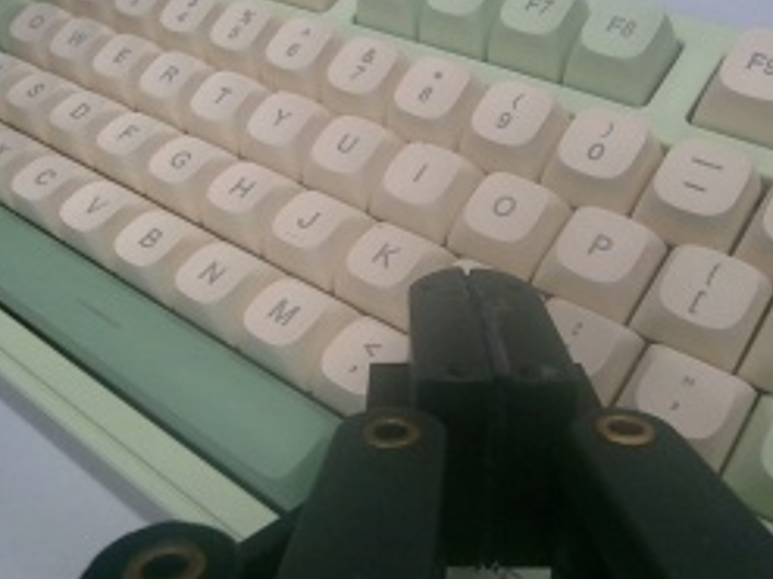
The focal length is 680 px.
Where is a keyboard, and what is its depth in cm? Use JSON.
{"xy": [154, 173], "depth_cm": 14.6}
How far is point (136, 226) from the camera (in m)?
0.139
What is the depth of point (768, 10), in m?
0.185
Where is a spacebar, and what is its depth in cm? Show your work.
Position in the image: (245, 420)
Opposite edges: (103, 380), (154, 305)
Apparent span = sqrt((154 - 103)^2 + (380 - 305)^2) = 91 px
True span: about 1.7 cm
Depth = focal length * true span / apparent span = 680 * 1.7 / 91 = 12.7 cm
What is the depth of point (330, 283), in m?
0.130
